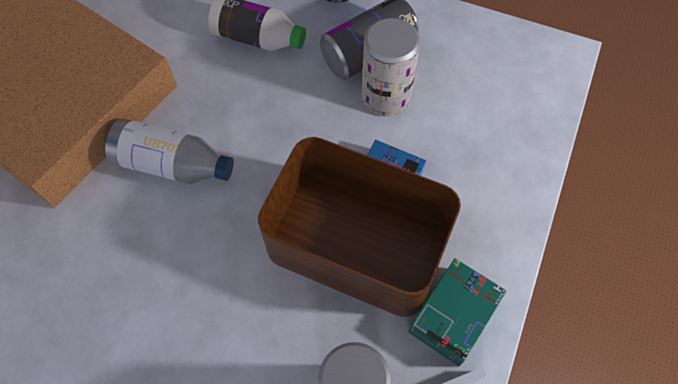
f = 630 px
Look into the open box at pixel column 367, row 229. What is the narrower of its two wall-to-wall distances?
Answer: about 127 millimetres
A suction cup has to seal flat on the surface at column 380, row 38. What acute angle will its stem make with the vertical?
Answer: about 0 degrees
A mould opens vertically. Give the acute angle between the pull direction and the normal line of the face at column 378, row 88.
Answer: about 90 degrees
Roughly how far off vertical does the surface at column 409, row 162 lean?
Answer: about 90 degrees
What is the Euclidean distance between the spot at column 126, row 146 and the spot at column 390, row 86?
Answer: about 325 millimetres
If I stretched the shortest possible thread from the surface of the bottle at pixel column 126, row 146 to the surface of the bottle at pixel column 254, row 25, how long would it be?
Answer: about 163 millimetres
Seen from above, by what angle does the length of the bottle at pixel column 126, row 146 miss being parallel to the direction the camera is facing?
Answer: about 74 degrees
